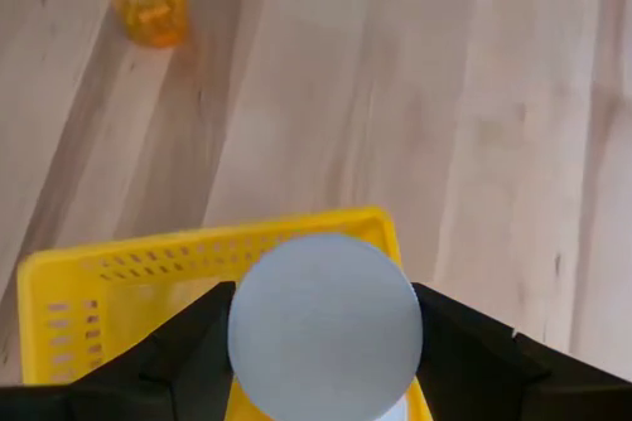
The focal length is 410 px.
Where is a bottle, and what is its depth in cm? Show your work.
Position in the image: (158, 20)
Edges: (124, 23), (188, 23)
Size in pixels = 188 - 124 = 64 px
Physical size: about 3.6 cm
Distance from the camera = focal length * physical size / size in pixels = 410 * 3.6 / 64 = 23.1 cm
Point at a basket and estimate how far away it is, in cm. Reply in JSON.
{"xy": [101, 290], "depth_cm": 20.3}
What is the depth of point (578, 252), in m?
0.247
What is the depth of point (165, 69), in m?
0.238
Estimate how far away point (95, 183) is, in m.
0.222
